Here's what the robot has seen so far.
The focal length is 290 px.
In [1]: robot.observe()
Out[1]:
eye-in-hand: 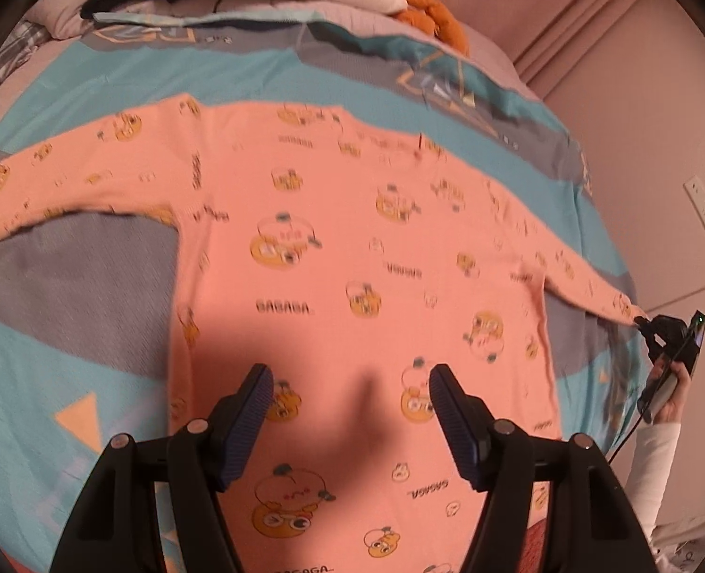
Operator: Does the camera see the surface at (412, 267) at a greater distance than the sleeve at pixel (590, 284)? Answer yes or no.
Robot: No.
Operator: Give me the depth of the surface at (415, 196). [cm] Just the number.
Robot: 27.0
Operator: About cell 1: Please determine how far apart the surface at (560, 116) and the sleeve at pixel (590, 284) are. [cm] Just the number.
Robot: 136.6
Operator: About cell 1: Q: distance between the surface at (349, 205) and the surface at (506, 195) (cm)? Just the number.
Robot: 25.0
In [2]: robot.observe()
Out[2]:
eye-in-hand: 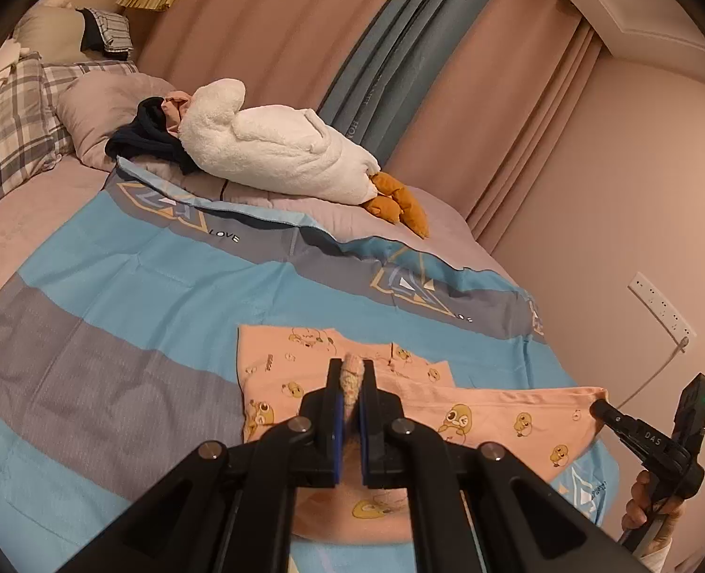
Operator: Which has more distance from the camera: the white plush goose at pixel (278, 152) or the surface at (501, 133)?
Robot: surface at (501, 133)
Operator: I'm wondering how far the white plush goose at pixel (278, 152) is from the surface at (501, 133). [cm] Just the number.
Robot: 134.8
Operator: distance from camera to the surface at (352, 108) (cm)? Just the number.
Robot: 114.7
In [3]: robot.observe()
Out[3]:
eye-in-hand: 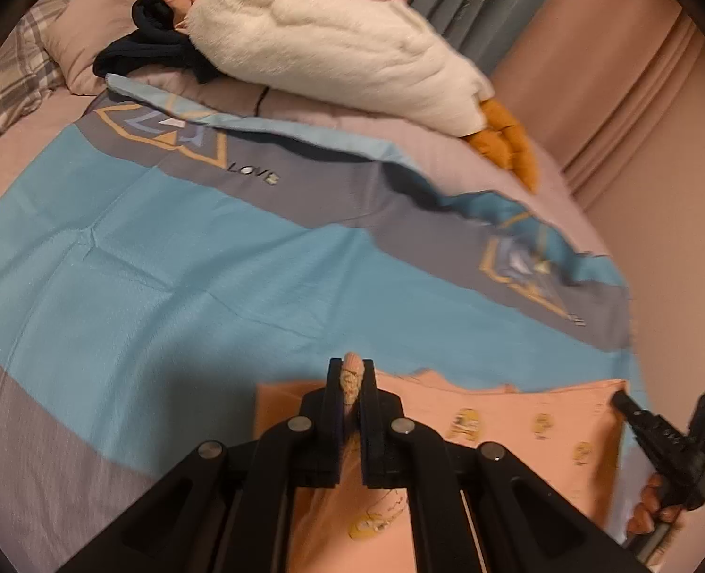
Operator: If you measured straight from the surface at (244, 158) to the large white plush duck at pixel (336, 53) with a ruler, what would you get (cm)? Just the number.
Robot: 17.0
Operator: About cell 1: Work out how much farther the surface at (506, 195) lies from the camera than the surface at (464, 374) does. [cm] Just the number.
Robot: 14.1
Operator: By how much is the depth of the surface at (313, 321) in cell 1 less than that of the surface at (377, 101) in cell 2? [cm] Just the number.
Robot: 94.9
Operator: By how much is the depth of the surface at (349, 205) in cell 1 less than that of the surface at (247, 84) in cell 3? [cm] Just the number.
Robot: 9.3
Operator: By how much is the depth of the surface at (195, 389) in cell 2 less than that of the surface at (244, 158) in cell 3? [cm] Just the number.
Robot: 5.1
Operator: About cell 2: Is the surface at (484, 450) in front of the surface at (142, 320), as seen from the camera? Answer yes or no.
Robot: Yes.
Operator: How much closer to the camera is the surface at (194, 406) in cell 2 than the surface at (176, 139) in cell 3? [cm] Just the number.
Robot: 4.3
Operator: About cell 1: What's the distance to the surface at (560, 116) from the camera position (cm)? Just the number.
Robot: 105.9
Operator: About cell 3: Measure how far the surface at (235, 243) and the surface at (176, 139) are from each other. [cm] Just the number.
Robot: 20.2
